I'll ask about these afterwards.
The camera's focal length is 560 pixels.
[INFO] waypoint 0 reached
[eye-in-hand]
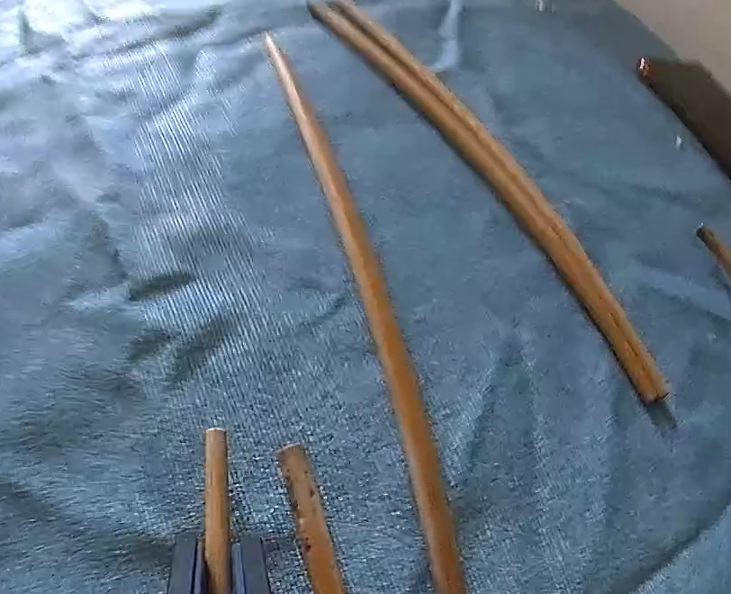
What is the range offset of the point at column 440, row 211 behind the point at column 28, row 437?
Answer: The additional distance from the camera to the point at column 440, row 211, beyond the point at column 28, row 437, is 0.070m.
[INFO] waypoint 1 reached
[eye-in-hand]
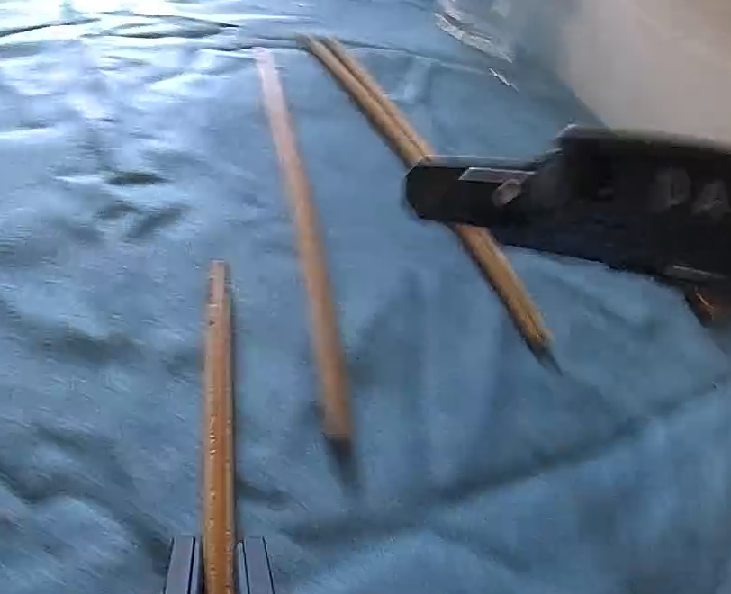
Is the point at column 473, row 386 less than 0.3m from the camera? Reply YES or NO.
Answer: YES.
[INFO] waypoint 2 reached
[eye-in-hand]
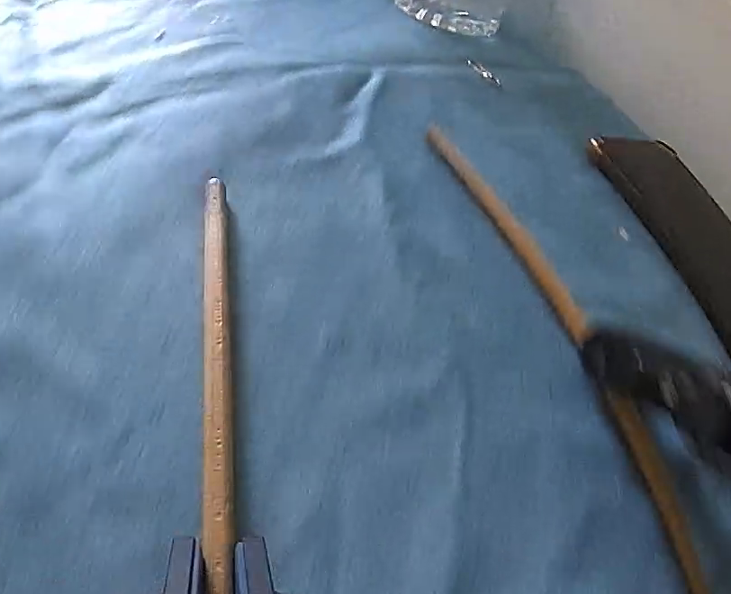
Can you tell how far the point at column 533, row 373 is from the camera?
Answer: The range from the camera to the point at column 533, row 373 is 0.176m.
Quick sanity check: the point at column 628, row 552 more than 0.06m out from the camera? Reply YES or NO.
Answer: YES.
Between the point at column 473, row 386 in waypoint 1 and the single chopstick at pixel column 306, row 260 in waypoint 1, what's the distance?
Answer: A straight line from the point at column 473, row 386 in waypoint 1 to the single chopstick at pixel column 306, row 260 in waypoint 1 would be 0.071m long.
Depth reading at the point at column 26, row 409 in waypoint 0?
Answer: The distance between the camera and the point at column 26, row 409 in waypoint 0 comes out to 0.131m.
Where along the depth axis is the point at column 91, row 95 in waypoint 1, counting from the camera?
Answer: The depth of the point at column 91, row 95 in waypoint 1 is 0.225m.
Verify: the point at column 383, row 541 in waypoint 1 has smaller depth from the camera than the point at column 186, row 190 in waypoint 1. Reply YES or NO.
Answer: YES.
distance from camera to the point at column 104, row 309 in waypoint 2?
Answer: The point at column 104, row 309 in waypoint 2 sits 0.152m from the camera.
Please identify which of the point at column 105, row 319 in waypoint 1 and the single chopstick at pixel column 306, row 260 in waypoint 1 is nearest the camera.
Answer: Of the two, the point at column 105, row 319 in waypoint 1 and the single chopstick at pixel column 306, row 260 in waypoint 1, the one nearest the camera is the point at column 105, row 319 in waypoint 1.
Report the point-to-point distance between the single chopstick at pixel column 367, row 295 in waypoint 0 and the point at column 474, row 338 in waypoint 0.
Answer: The single chopstick at pixel column 367, row 295 in waypoint 0 and the point at column 474, row 338 in waypoint 0 are 0.035m apart.
